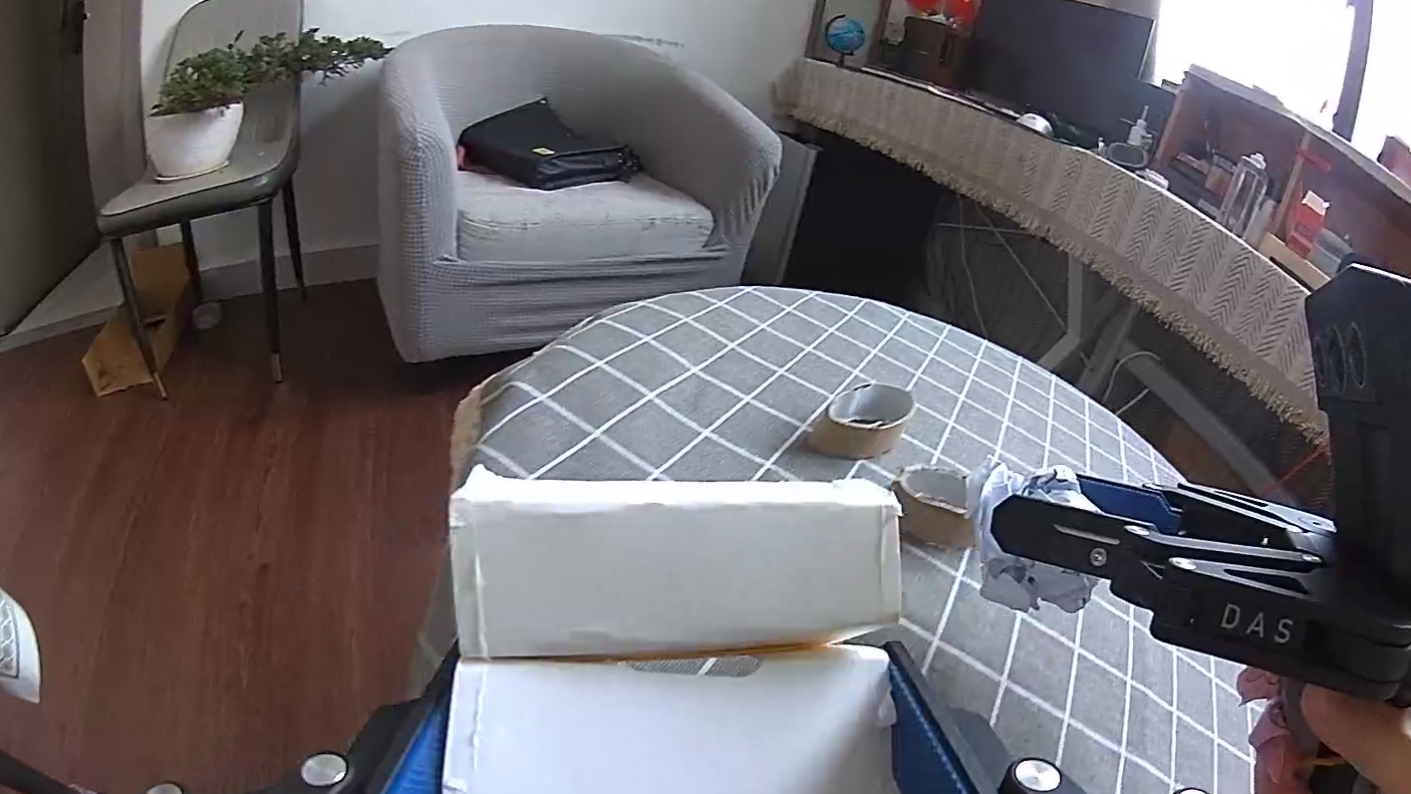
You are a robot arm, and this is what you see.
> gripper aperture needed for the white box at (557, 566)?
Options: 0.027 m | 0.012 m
0.027 m
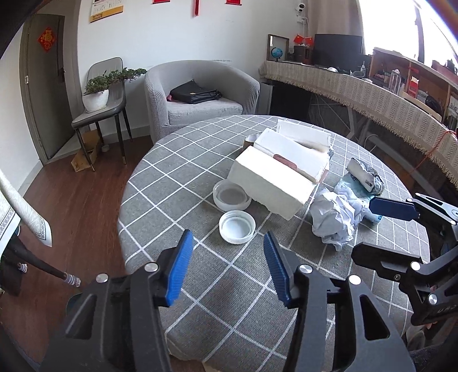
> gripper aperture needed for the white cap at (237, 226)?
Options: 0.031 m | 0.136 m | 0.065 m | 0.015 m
0.031 m
